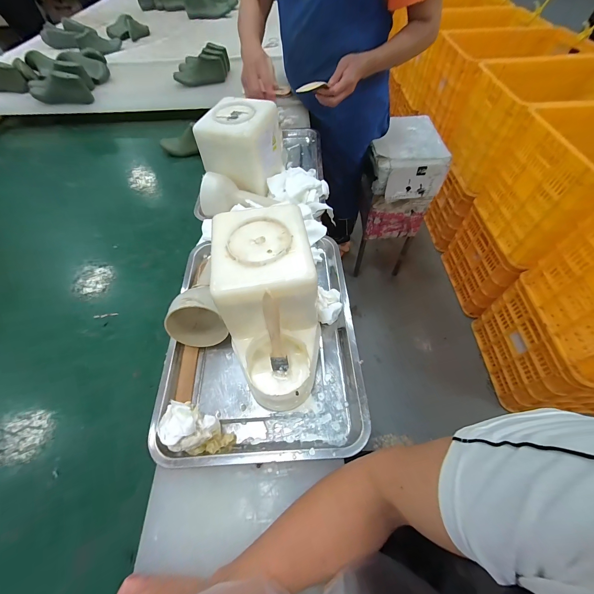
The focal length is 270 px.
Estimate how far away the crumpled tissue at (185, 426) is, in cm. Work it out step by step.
Opposite edges: (157, 427), (220, 427)
Actual size parallel to the image plane ≈ 8.0 cm
Apparent size = 220 − 157 = 63 px
Distance from the camera = focal length × actual size ÷ apparent size = 270 × 8.0 ÷ 63 = 34.3 cm
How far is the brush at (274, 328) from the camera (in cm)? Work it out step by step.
Opposite edges: (268, 292), (281, 375)
Actual size parallel to the image plane ≈ 10.4 cm
Apparent size = √((281 − 268)² + (375 − 292)²) = 84 px
Distance from the camera = focal length × actual size ÷ apparent size = 270 × 10.4 ÷ 84 = 33.4 cm
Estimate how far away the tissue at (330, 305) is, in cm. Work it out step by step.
Opposite edges: (330, 289), (330, 325)
Actual size parallel to the image plane ≈ 6.0 cm
Apparent size = 325 − 289 = 36 px
Distance from the camera = focal length × actual size ÷ apparent size = 270 × 6.0 ÷ 36 = 45.0 cm
